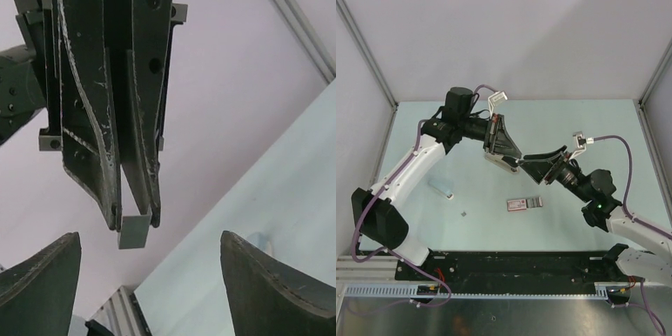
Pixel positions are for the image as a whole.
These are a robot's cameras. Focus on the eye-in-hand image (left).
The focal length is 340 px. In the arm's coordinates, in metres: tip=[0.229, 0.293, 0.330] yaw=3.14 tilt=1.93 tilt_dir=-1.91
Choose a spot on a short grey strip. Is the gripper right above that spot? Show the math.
Short grey strip: at (135, 233)
Where the gripper would land: (148, 239)
Error right in the image ≈ -0.005 m
Error up in the image ≈ 0.006 m
Image right, in the arm's axes = (cos(yaw), sin(yaw)) = (cos(3.14), sin(3.14)) = (-1.000, 0.002)
Image up, in the arm's axes = (-sin(yaw), cos(yaw)) = (-0.002, -1.000)
Move = error right · image right + error up · image up = -0.005 · (-1.000, 0.002) + 0.006 · (-0.002, -1.000) = (0.005, -0.006) m
Goal = tip + move = (0.229, 0.293) + (0.005, -0.006) = (0.234, 0.287) m
Distance to move = √(0.005² + (-0.006)²) = 0.008 m
Lined up (within 0.02 m)? 0.008 < 0.02, so yes
